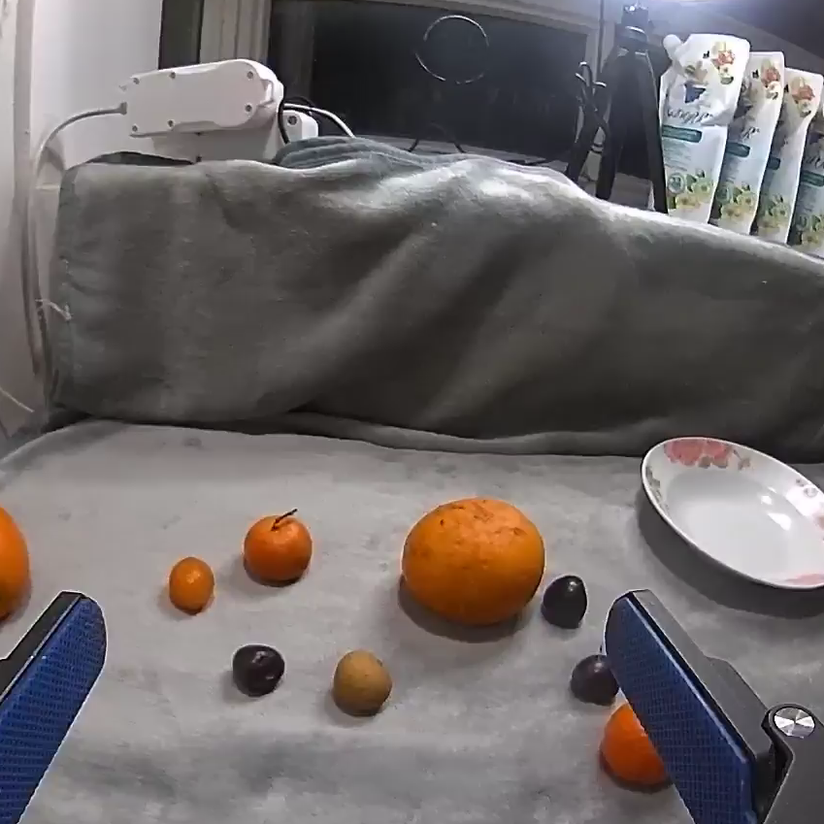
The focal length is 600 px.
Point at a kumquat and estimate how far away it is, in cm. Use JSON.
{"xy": [189, 583], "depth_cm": 28.8}
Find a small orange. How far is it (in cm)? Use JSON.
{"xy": [629, 746], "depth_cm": 20.2}
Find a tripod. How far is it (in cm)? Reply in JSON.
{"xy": [630, 98], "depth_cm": 43.9}
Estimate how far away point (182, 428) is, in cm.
44.3
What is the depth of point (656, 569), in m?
0.337
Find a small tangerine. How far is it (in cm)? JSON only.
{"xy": [277, 546], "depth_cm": 31.0}
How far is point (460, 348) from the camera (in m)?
0.438
